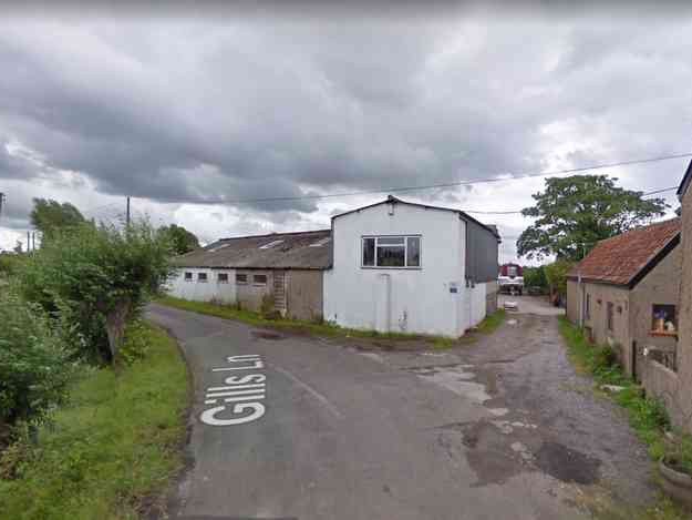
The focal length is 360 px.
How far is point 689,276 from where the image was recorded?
18.0 ft

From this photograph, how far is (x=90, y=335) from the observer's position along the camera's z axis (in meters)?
10.1

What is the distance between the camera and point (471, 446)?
5527 millimetres

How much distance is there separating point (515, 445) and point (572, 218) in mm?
32932

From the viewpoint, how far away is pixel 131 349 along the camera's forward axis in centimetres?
1076

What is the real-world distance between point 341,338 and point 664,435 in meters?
10.6

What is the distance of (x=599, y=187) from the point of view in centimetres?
3249

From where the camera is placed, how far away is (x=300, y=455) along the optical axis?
17.5ft

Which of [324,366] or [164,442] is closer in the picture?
[164,442]

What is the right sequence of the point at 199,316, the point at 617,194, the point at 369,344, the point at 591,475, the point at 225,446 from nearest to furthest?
the point at 591,475
the point at 225,446
the point at 369,344
the point at 199,316
the point at 617,194

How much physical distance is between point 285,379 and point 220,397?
5.64 feet

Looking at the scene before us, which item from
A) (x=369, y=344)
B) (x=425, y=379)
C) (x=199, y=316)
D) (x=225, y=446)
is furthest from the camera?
(x=199, y=316)

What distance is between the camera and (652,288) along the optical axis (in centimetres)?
888

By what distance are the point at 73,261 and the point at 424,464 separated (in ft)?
31.6

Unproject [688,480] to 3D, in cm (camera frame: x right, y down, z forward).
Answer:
(373, 240, 388)

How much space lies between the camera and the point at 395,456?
5.22m

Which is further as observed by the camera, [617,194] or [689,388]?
[617,194]

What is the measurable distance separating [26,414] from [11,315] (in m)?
1.38

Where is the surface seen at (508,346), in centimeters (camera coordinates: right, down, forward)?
(627, 332, 1382)

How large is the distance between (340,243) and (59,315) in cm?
1078

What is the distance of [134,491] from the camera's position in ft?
14.3

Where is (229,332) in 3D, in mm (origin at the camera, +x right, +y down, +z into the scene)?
(-5063, 3148, 16002)

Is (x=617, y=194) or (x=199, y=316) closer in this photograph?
(x=199, y=316)
